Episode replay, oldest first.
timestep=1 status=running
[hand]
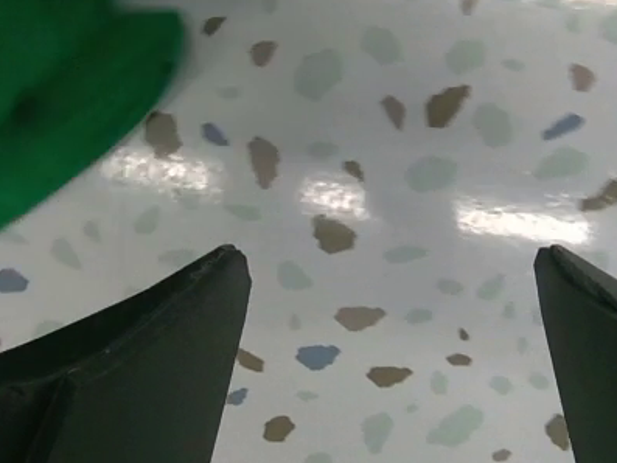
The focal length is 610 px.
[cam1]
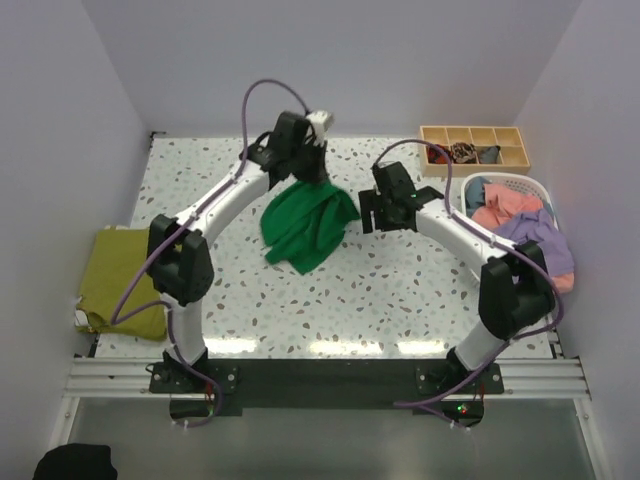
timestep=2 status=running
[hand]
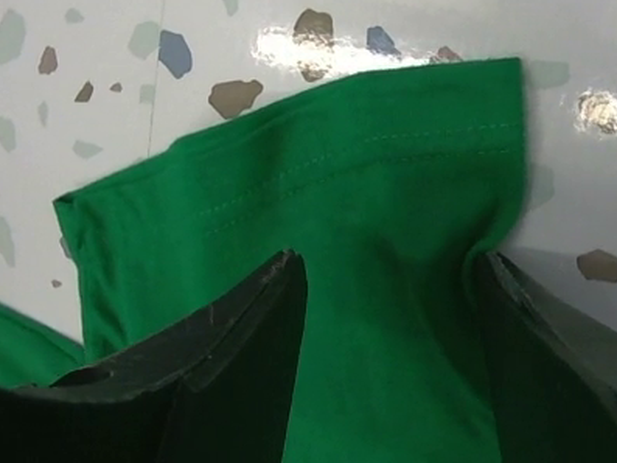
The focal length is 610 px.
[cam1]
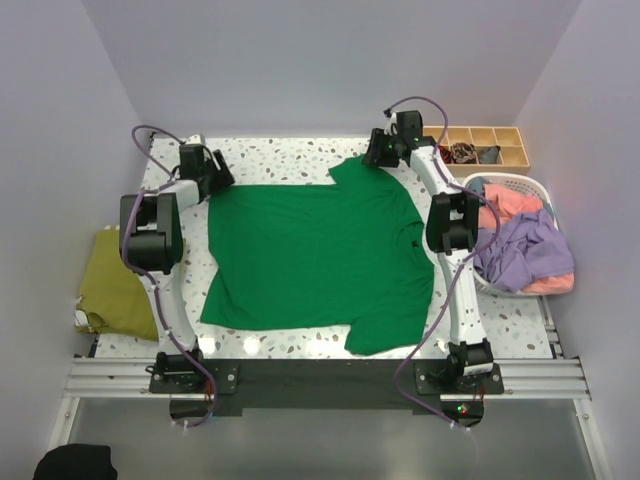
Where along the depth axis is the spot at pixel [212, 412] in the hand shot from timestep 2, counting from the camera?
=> 3.1 in.
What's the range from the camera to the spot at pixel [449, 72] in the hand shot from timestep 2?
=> 5.7 in.
